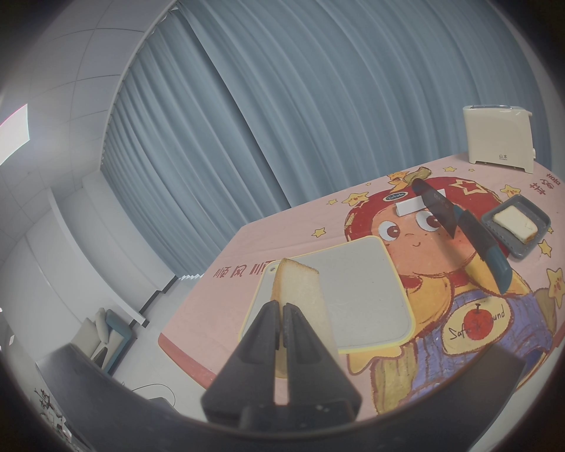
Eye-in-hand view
> Can you tell how far the cutting board near <362, 282> is from the camera? A rough figure will do.
roughly 20cm
> Could you check if the spot at pixel <325, 110> is closer to the camera than 50cm?
no
> camera to the bread slice near <300, 289> distance pls
A rough figure will do.
roughly 10cm
> For the spot at pixel <267, 209> and the spot at pixel <298, 274>, which is farther from the camera?
the spot at pixel <267, 209>
